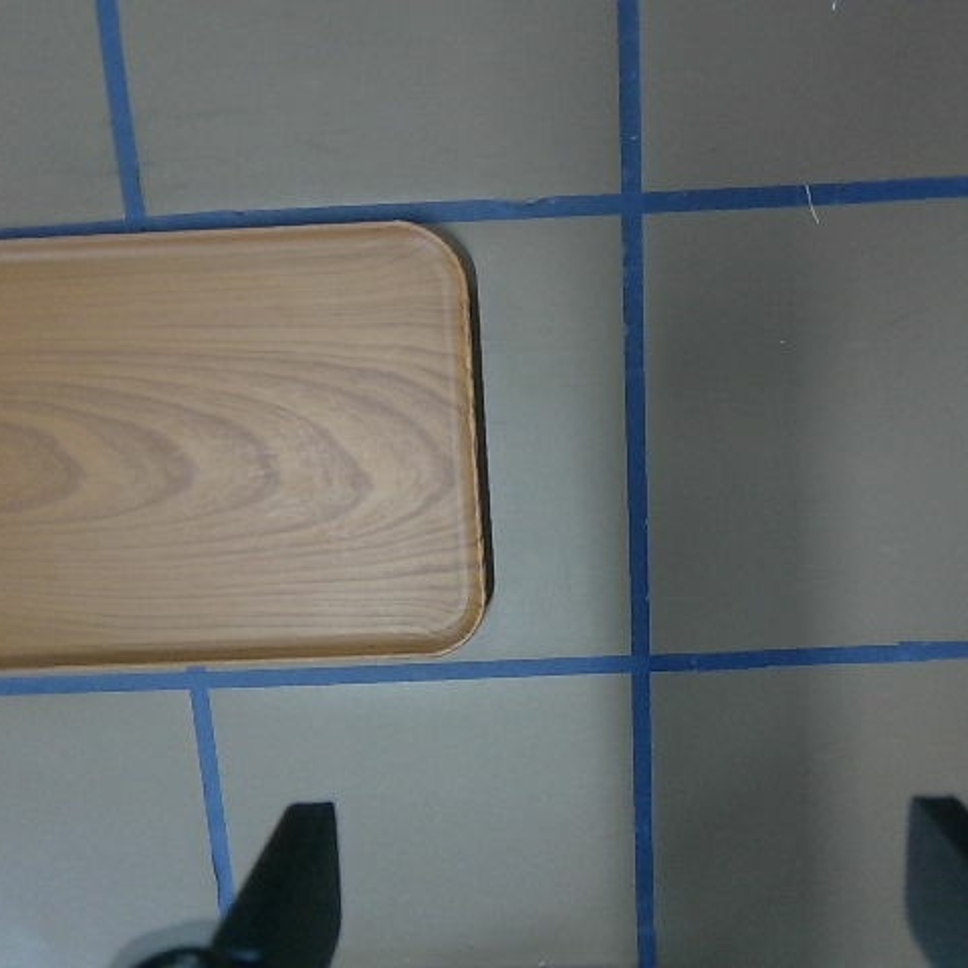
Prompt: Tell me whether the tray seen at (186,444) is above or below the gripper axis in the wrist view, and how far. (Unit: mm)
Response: Up 45 millimeters

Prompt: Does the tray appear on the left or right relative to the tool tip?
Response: Left

